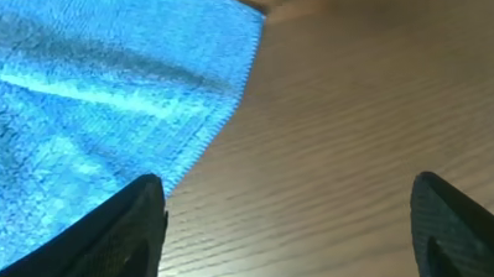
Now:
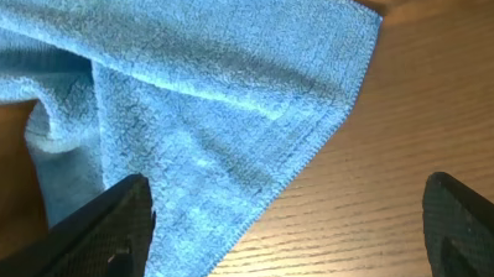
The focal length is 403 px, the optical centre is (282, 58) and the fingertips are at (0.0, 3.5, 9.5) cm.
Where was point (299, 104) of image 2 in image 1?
[188, 100]
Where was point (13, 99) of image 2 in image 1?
out of view
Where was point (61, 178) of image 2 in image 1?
out of view
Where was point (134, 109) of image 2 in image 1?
[2, 116]
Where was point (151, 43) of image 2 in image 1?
[24, 44]
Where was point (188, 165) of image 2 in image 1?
[69, 172]
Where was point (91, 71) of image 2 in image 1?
out of view
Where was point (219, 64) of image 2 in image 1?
[104, 64]
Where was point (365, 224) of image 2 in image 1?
[255, 211]
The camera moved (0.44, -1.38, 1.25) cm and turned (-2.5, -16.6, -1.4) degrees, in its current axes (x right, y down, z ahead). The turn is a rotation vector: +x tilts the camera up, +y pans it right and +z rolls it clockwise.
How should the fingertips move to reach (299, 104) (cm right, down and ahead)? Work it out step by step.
Same point in image 1: (188, 100)
Lens distortion: small
Corrected for the turn = (188, 100) rotated by (2.5, 16.6, 1.4) degrees = (306, 81)
Disparity in y = 81 - 104 = -23 px
Pixels from centre = 81 - 58 = 23 px
Depth = (focal length · move down - pixels from centre · move ahead) / disparity = (403 · (-1.38) - 23 · 1.25) / (-23) = (-556.14 - 28.75) / (-23) = -584.89 / (-23) = 25.4 cm
Right of the camera = (x - centre x) · depth / focal length = (299 - 282) · 25.4 / 403 = 1.1 cm
Down from the camera = (y - centre y) · depth / focal length = (104 - 58) · 25.4 / 403 = 2.9 cm
From the fingertips = (right, down, depth) - fingertips = (1.1, 2.9, 25.4) - (0.0, 3.5, 9.5) = (1.1, -0.6, 15.9) cm
Between the fingers? no
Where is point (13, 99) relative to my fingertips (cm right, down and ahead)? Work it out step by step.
Same point in image 1: out of view, so can't triangulate
Depth by eye ≈ 28.1 cm
Right of the camera ≈ -19.0 cm
Down from the camera ≈ 2.9 cm
From the fingertips = (right, down, depth) - fingertips = (-19.0, 2.9, 28.1) - (0.0, 3.5, 9.5) = (-19.0, -0.6, 18.6) cm
Between the fingers? no
